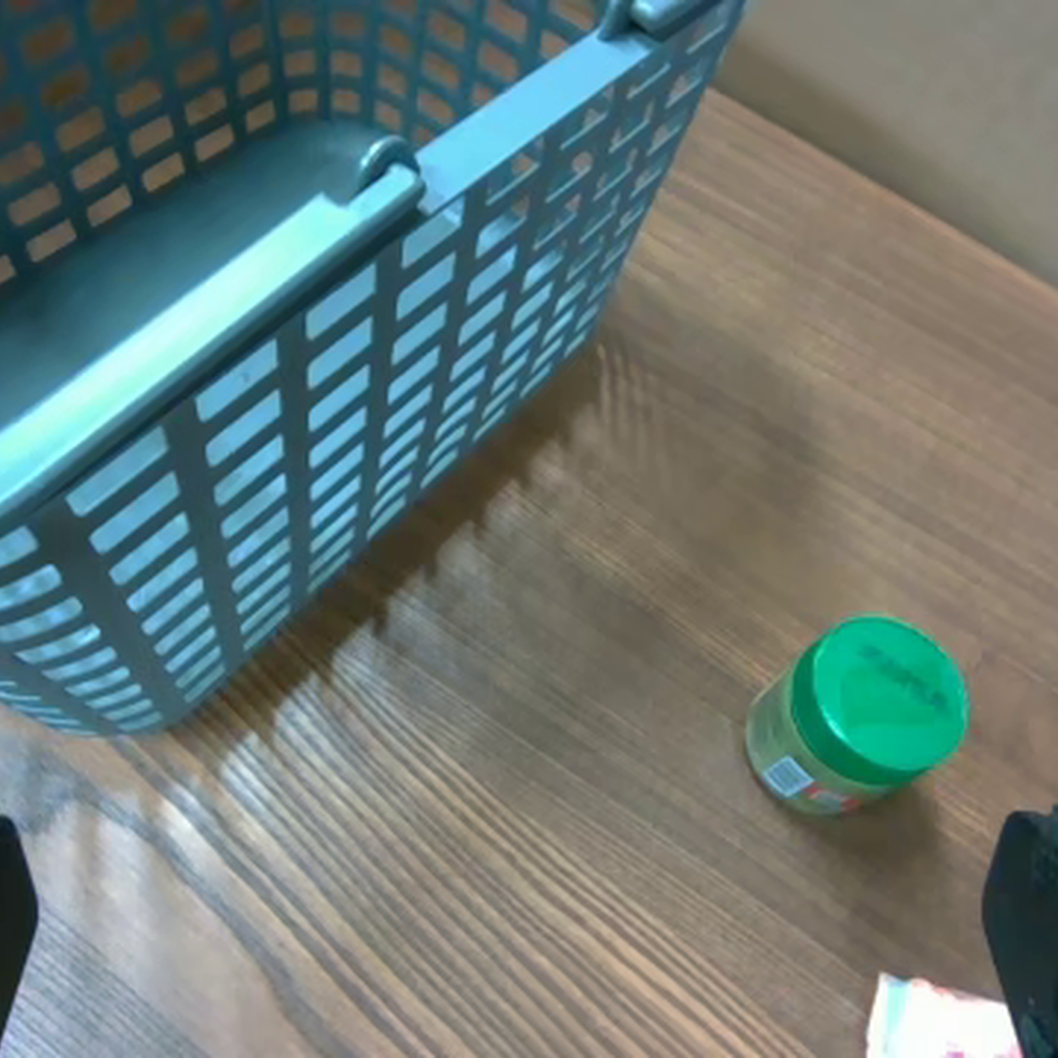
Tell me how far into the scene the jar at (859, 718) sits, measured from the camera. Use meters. 0.375 meters
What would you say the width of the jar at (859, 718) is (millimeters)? 62 millimeters
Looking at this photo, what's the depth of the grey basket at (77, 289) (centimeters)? 50.8 centimeters
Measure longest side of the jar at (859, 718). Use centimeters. 9.5 centimeters
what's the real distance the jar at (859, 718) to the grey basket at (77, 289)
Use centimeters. 44.2 centimeters
